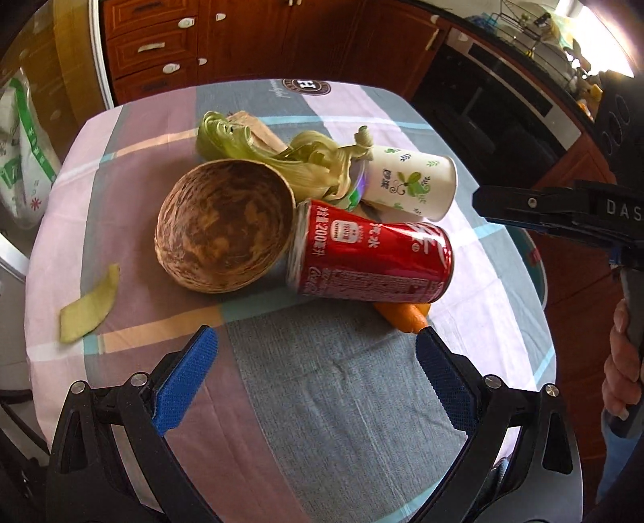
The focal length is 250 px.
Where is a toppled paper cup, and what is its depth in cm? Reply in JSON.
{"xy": [411, 187], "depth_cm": 19.3}
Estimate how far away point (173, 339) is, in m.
0.14
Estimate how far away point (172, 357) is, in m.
0.08
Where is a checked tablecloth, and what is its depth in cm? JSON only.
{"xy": [342, 402], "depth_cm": 15.0}
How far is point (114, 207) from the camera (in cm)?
17.2
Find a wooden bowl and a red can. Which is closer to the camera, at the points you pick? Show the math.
Wooden bowl: at (226, 229), depth ≈ 18.5 cm
Red can: at (372, 258), depth ≈ 12.1 cm
Comparison: 12.1 < 18.5
Closer: red can
